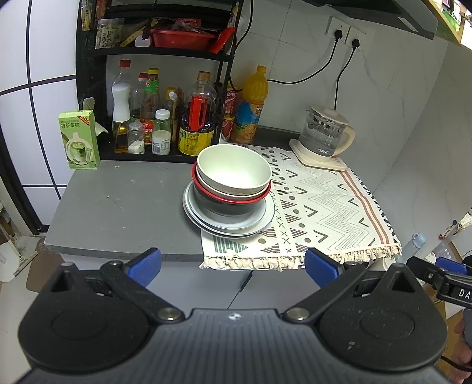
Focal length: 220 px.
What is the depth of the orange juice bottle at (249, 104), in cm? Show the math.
Physical size ≈ 7.0 cm
Edges: (240, 102), (262, 107)
Size in pixels = √((262 − 240)² + (107 − 102)²) = 23 px
Depth = focal length × physical size ÷ size in pixels = 220 × 7.0 ÷ 23 = 67.0 cm
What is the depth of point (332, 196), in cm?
64.3
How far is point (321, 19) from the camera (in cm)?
51.8
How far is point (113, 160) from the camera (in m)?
0.559
